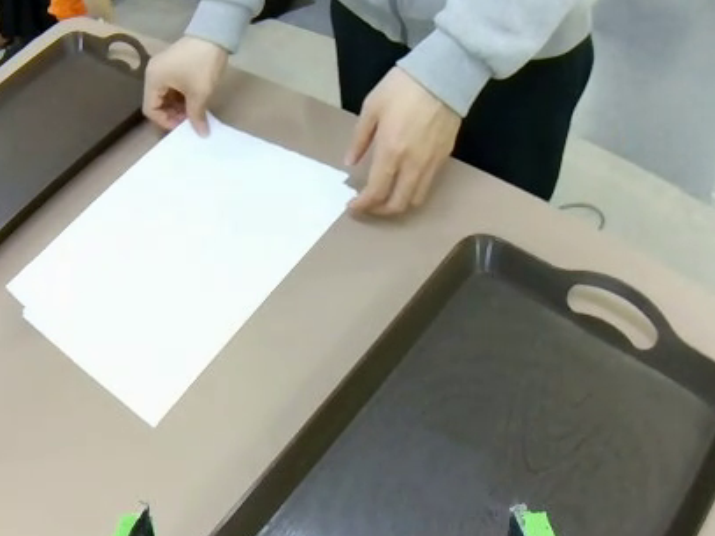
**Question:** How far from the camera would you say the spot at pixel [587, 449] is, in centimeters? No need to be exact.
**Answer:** 45cm

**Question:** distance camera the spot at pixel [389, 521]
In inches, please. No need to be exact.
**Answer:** 17in

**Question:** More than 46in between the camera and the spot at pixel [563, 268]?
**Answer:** no

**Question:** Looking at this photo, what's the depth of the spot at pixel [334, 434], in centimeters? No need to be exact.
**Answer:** 48cm

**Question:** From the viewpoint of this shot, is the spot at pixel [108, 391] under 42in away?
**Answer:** yes

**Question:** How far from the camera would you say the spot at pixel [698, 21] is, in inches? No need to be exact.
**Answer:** 92in

